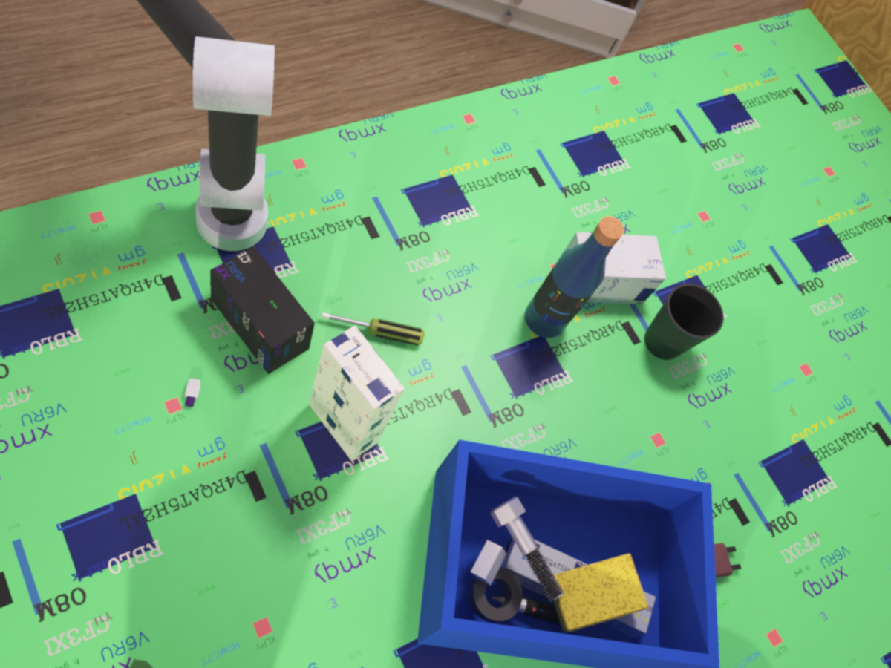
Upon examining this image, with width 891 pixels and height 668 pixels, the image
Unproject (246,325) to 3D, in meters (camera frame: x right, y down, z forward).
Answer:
(-0.234, -0.010, 1.025)

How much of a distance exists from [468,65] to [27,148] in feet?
3.56

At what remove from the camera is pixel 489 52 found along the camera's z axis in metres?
2.32

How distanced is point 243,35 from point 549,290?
4.618 ft

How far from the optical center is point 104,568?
928mm

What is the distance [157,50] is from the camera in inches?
81.65

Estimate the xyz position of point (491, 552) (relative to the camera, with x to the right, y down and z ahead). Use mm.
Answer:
(50, 239, 952)

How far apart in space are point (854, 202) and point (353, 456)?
3.095 feet

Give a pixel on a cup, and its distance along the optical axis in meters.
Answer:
[689, 316], 1.194 meters

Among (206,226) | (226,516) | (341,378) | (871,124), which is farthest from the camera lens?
(871,124)

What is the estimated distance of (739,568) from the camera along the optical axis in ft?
3.56

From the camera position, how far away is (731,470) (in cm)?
115.3

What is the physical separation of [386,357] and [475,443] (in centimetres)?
20.9

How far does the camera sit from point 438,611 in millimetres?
889

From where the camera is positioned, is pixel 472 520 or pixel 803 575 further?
pixel 803 575

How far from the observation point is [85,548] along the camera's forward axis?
36.69 inches

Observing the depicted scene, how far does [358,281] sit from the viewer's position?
1.15 metres

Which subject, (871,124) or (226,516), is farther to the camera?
(871,124)
